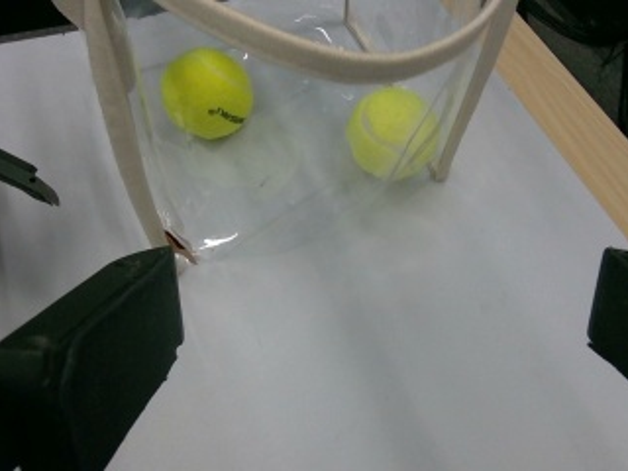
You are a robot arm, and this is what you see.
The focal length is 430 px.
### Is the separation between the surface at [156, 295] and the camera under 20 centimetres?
yes

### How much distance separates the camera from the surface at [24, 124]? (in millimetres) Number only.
368

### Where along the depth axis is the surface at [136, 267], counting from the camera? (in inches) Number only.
3.2

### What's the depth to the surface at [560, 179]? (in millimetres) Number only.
352

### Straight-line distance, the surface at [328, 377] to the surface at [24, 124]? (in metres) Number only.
0.320

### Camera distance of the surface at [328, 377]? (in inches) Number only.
11.1

